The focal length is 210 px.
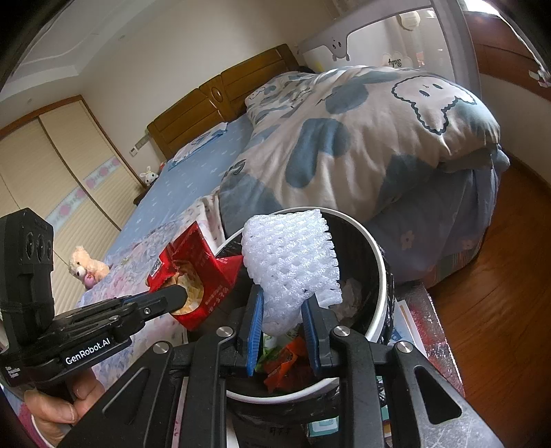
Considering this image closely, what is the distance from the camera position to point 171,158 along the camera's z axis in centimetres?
211.1

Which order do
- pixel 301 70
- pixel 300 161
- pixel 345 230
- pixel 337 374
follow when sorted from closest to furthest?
pixel 337 374, pixel 345 230, pixel 300 161, pixel 301 70

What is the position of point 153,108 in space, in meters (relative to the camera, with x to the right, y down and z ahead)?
(-1.439, -1.460, 1.769)

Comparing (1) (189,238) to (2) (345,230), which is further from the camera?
(2) (345,230)

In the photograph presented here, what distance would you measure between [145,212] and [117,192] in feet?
4.411

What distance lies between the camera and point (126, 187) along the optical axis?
2.054 meters

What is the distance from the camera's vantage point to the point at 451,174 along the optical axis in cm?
30.0

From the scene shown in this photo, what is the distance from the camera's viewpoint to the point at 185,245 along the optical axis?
147 millimetres

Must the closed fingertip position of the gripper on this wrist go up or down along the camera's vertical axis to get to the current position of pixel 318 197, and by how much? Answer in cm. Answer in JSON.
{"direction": "up", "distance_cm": 9.0}

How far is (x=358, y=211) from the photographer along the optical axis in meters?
0.288

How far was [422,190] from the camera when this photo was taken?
1.056 feet

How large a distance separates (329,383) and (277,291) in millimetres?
69

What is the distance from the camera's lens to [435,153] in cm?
23.2

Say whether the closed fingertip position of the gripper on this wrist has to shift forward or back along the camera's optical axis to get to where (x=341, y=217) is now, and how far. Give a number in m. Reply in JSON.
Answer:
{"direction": "forward", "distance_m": 0.071}

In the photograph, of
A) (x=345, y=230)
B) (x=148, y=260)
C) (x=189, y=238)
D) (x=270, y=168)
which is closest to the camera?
(x=189, y=238)

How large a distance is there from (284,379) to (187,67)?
8.456 feet

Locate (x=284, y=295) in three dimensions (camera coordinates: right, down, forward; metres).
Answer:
(0.002, 0.029, 0.103)

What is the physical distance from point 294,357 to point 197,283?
0.369 ft

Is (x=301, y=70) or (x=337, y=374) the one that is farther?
(x=301, y=70)

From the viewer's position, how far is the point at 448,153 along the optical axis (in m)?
0.227

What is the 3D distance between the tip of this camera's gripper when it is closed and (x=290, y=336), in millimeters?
111

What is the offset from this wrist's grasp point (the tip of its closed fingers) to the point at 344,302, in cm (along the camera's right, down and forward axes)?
(6.9, 3.6, 8.8)

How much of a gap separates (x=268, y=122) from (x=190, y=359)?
2.524 feet

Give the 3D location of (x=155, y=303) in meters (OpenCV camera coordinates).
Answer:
(-0.087, 0.047, 0.125)

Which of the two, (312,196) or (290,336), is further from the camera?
(312,196)

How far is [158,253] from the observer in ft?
1.293

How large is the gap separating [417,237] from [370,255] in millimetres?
291
